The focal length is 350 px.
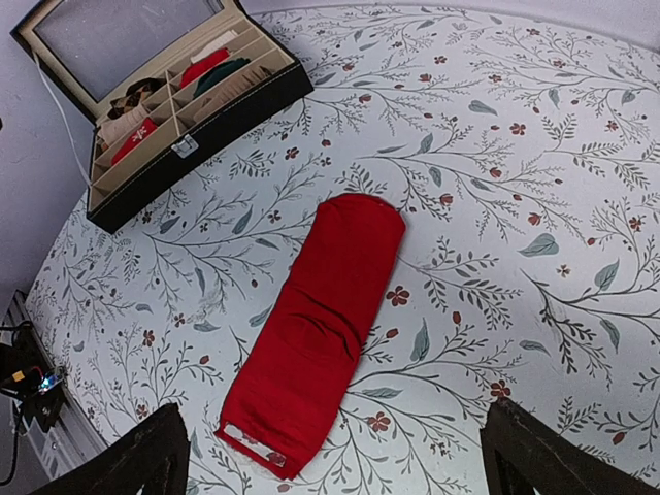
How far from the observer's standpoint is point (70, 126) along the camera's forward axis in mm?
488

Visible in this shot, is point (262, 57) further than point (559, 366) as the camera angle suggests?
Yes

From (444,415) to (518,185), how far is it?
0.645 feet

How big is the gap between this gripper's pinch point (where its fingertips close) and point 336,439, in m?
0.164

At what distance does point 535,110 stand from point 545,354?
23.8cm

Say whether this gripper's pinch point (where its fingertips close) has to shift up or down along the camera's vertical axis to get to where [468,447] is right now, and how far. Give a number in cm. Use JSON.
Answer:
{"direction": "down", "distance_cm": 8.5}

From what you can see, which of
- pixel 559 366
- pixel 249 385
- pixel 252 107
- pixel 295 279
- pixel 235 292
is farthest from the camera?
pixel 252 107

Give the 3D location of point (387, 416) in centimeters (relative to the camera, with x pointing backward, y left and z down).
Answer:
(-22.8, -3.9, 12.1)

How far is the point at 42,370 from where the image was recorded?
1.132 feet

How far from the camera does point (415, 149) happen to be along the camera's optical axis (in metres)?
0.323

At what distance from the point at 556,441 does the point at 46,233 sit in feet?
2.459

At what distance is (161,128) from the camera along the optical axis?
413 millimetres

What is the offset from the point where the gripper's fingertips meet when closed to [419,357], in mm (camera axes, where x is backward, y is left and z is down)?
(-146, -62, 28)

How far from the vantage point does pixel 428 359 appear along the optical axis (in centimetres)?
23.7

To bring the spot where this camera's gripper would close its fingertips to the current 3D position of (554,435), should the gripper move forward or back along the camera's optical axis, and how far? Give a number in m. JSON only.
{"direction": "back", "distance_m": 0.029}

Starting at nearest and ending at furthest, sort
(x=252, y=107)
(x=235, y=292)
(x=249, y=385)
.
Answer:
(x=249, y=385), (x=235, y=292), (x=252, y=107)

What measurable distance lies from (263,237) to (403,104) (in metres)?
0.204

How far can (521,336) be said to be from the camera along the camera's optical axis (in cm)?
22.1

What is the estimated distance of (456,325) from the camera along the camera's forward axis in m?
0.241

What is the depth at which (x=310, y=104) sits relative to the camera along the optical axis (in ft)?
1.317

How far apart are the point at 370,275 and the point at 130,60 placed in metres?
0.583

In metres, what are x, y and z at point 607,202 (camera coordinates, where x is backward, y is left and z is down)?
(-0.236, -0.237, -0.036)

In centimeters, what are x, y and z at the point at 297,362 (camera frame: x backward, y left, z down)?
(-25.9, 2.6, 9.0)

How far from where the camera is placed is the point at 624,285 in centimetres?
20.5

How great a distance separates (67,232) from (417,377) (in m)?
0.576

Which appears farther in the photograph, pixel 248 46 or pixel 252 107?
pixel 248 46

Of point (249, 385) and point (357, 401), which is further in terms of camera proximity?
point (249, 385)
